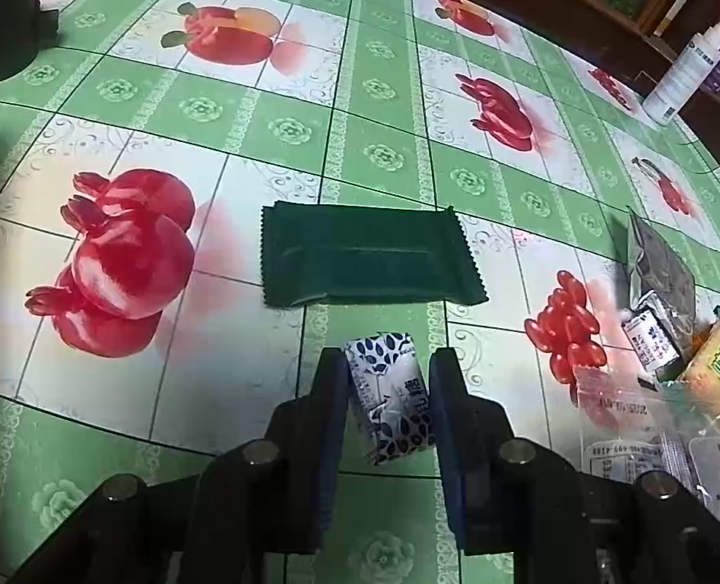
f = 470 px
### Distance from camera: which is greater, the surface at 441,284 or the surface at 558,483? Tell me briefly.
The surface at 441,284.

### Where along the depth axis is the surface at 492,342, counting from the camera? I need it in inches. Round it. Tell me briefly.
Around 8 inches.

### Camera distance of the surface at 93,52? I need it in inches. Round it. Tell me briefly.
The depth is 9 inches.

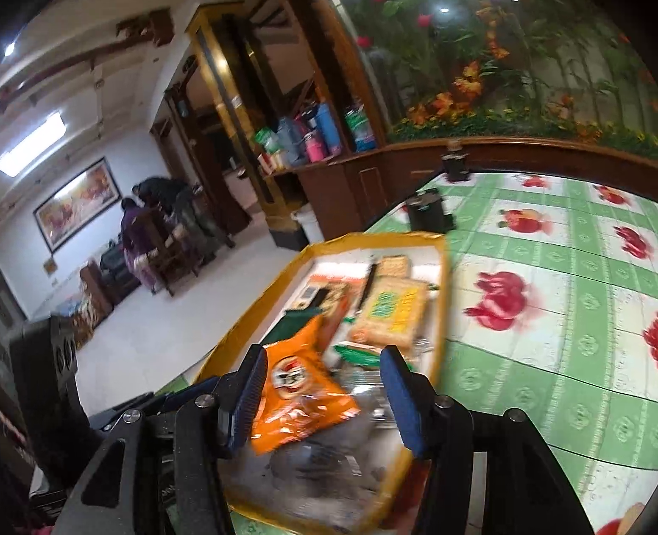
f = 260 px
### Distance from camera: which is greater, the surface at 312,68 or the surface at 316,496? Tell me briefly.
The surface at 312,68.

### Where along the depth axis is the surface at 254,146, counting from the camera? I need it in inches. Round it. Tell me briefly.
Around 76 inches.

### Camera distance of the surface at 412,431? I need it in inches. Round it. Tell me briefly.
The depth is 3 inches.

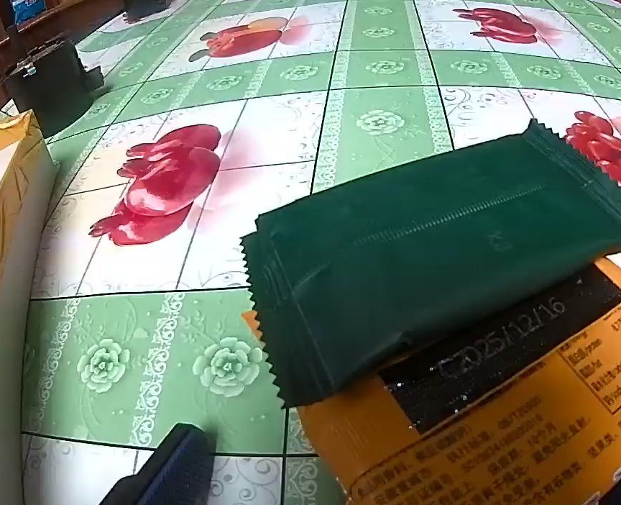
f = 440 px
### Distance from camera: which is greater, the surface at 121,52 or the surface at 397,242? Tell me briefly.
The surface at 121,52.

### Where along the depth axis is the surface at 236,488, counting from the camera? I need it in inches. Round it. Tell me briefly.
Around 4 inches.

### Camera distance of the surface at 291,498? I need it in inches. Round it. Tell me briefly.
The depth is 4 inches.

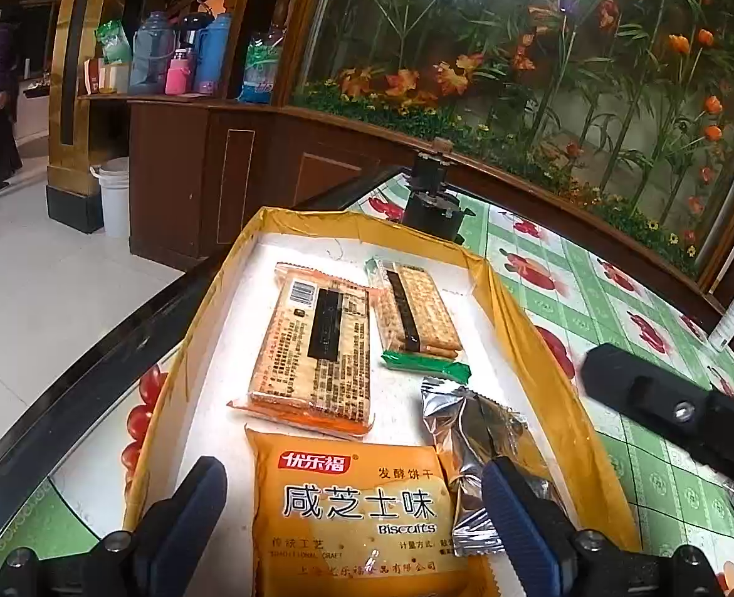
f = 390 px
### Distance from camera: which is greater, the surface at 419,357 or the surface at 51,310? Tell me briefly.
The surface at 51,310.

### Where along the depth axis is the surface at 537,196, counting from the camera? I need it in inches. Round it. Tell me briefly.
Around 48 inches.

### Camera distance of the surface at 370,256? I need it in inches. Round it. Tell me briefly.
The depth is 12 inches.

